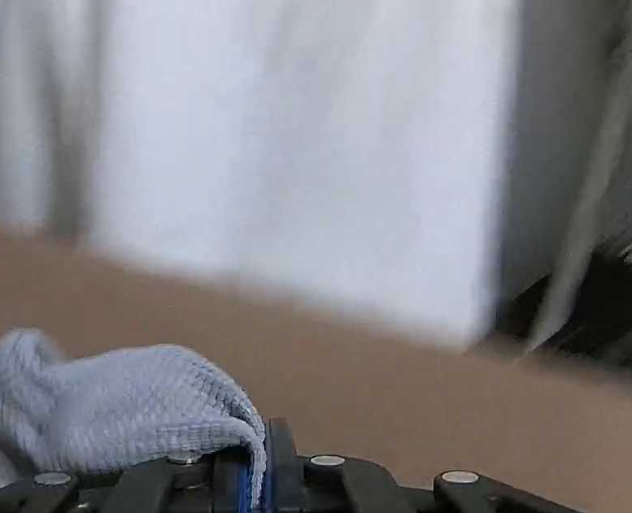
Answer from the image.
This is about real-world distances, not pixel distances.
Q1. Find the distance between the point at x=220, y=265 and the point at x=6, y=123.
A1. Around 0.34 m, point to point.

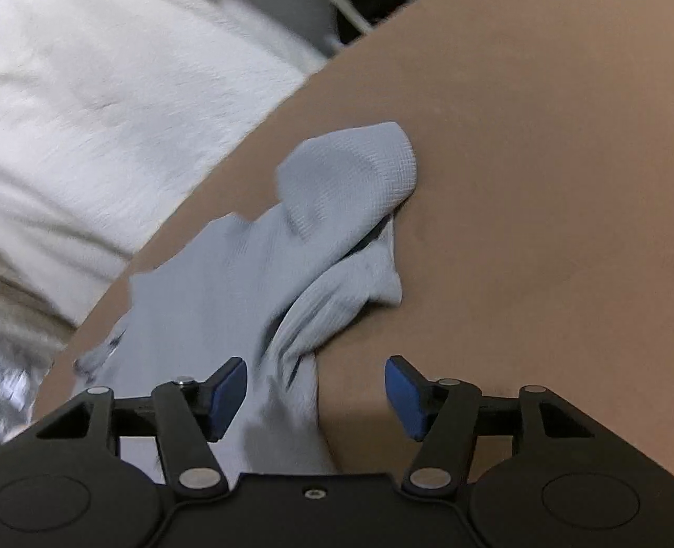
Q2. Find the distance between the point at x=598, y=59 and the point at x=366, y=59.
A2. Around 0.22 m, point to point.

